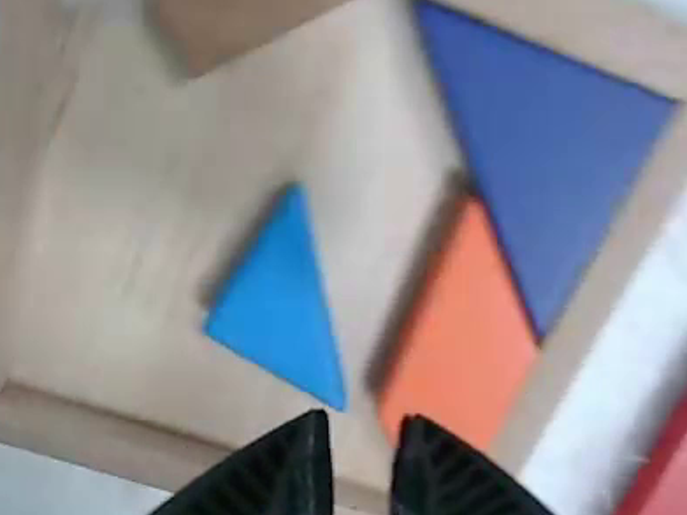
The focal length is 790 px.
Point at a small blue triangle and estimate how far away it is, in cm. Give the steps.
Position in the image: (269, 317)
Edges: (206, 321), (324, 296)
Size in the image = sqrt((324 - 206)^2 + (321 - 296)^2) = 121 px
True size: about 2.3 cm
Distance = focal length * true size / size in the image = 790 * 2.3 / 121 = 15.0 cm
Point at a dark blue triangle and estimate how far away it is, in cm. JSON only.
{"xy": [557, 134], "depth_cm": 13.4}
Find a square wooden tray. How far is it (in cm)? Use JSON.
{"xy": [129, 176], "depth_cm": 14.6}
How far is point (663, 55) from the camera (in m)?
0.128
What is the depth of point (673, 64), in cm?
12.9
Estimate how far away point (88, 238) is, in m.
0.152
